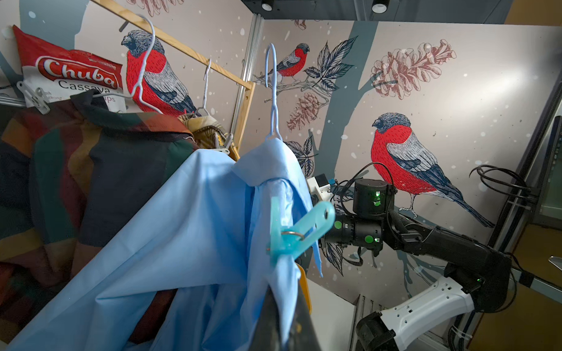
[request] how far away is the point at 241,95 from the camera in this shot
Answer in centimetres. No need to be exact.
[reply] Estimated at 98 cm.
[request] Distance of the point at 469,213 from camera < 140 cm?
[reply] Yes
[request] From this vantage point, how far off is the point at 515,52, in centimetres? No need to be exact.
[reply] Somewhere near 59 cm.
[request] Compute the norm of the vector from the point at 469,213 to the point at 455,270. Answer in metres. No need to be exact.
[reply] ~0.29 m
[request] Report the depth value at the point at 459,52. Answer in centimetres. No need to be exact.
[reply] I'd estimate 64 cm.
